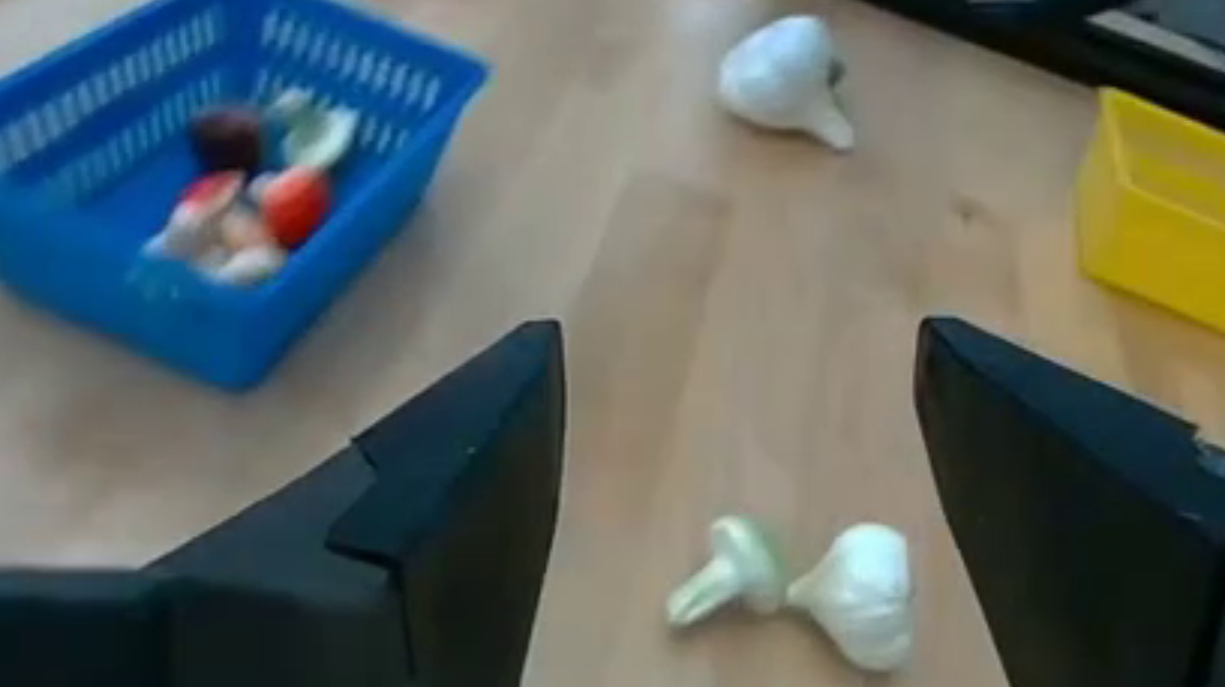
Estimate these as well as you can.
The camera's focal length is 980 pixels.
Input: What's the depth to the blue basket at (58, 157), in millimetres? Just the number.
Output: 311
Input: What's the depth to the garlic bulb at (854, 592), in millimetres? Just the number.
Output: 270
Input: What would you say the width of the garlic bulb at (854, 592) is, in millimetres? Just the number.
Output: 30
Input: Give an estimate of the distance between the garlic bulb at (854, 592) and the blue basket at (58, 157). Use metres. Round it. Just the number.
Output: 0.28
